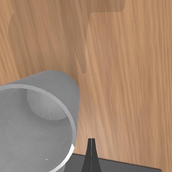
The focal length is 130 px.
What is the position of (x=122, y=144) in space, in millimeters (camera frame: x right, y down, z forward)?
(66, 105, 228)

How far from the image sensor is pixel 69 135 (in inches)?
5.53

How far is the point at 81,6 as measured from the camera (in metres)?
0.180

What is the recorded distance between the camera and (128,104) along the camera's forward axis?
0.697 ft

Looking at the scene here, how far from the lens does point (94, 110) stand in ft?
0.700

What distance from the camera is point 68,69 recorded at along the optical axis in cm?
19.9

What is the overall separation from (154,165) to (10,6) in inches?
13.91

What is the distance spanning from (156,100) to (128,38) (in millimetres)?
113

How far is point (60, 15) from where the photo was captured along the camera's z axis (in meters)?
0.182

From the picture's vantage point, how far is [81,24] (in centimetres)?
18.5

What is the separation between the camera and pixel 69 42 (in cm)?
19.0

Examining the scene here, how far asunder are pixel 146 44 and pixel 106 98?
0.341 ft

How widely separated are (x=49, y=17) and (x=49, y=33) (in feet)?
0.068

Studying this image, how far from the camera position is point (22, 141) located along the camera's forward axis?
5.91 inches

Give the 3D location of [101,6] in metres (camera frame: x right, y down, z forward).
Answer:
(0.023, -0.112, 0.180)

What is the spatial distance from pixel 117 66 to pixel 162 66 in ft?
0.246

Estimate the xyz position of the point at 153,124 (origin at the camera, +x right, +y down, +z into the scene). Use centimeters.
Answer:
(12.1, 6.8, 22.1)
